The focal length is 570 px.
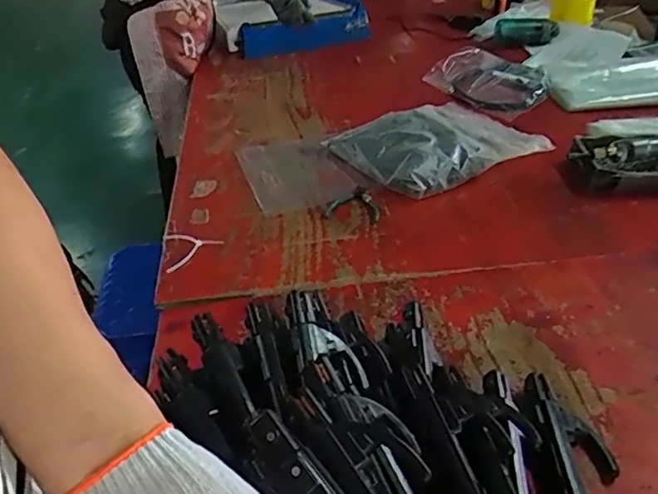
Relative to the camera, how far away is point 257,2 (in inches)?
58.16

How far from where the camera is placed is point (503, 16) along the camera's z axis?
165.0cm

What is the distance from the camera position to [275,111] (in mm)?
1389

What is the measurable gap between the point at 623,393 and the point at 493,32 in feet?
4.129

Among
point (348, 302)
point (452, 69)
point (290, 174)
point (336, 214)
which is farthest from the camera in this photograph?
point (452, 69)

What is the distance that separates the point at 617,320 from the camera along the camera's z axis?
0.761m

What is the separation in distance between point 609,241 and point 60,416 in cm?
85.4

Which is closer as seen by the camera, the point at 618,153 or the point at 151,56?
the point at 618,153

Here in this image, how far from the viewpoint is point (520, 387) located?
2.288ft

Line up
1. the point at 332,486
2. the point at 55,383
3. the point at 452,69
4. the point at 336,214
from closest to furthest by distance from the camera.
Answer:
the point at 55,383
the point at 332,486
the point at 336,214
the point at 452,69

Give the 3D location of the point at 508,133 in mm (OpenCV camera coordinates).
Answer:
(387, -244, 1232)

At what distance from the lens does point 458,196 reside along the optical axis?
3.471ft

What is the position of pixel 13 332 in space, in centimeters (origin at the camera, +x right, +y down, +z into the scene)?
(-16.7, 4.5, 30.4)

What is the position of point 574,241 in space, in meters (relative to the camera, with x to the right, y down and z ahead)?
(0.403, -0.009, 0.938)

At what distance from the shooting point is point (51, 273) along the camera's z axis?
338 mm

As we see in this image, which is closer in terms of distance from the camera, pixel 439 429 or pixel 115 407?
pixel 115 407

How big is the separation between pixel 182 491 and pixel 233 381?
32.2 centimetres

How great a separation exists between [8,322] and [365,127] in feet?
3.170

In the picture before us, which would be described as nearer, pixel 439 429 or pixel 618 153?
pixel 439 429

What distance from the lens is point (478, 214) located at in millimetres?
1039

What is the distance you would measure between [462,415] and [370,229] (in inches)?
18.28

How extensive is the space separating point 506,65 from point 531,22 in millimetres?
233

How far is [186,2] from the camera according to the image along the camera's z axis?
58.27 inches
